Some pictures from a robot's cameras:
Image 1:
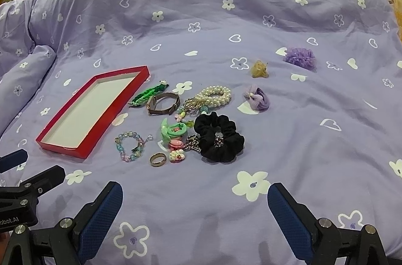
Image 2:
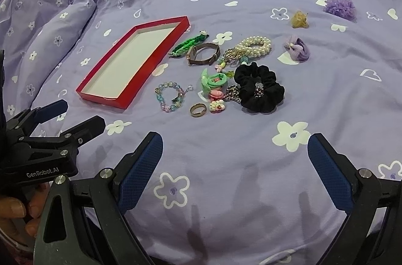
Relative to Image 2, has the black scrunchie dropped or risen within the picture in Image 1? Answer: Dropped
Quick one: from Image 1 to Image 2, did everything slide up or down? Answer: Up
